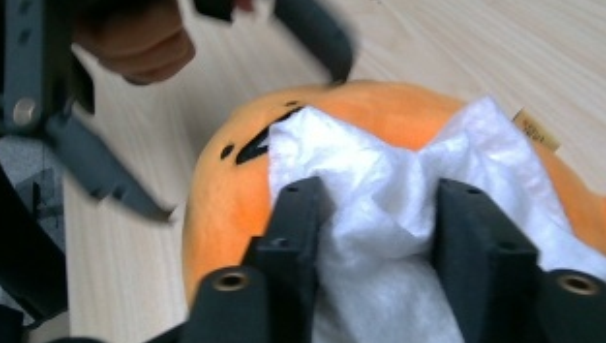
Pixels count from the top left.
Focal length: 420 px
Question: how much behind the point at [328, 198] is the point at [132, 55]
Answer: Around 3.1 in

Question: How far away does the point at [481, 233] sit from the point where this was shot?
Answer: Around 2.7 in

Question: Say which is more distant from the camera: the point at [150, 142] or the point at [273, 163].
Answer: The point at [150, 142]

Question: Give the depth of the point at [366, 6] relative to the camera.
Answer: Around 13.0 in

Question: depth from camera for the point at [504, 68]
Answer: Around 9.8 in

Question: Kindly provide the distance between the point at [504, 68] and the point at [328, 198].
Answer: Around 8.1 in

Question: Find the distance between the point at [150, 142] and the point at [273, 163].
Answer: Around 8.1 in

